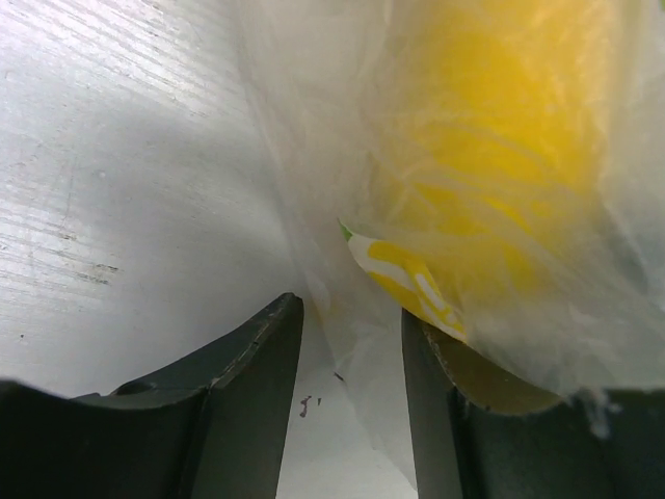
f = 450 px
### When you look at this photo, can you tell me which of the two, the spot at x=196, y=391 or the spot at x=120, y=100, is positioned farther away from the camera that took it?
That would be the spot at x=120, y=100.

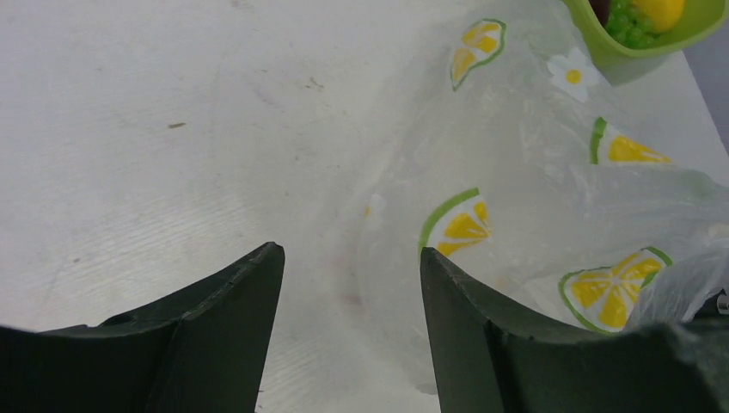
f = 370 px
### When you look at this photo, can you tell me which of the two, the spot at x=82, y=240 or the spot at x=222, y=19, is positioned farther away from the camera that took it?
That would be the spot at x=222, y=19.

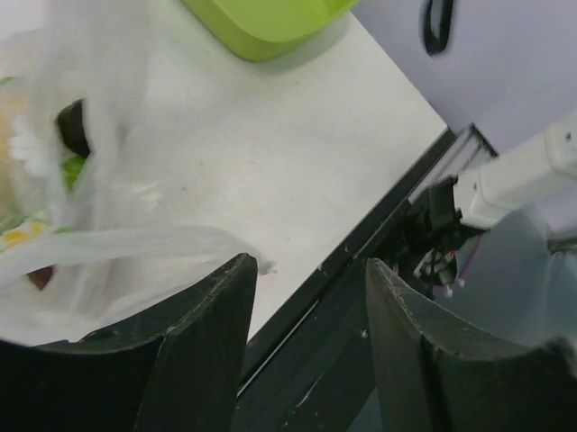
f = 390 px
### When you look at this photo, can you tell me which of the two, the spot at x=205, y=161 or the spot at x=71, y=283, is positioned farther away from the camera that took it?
That would be the spot at x=205, y=161.

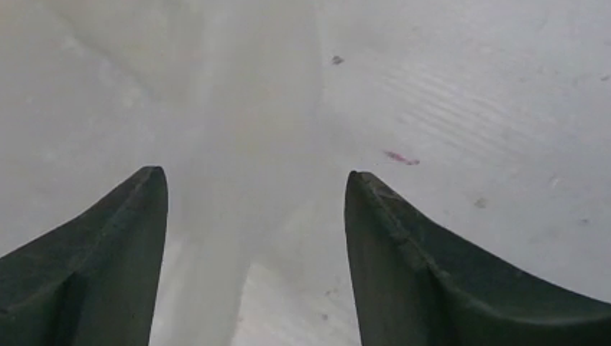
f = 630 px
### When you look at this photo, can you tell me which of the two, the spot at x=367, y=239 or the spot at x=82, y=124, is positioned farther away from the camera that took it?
That would be the spot at x=82, y=124.

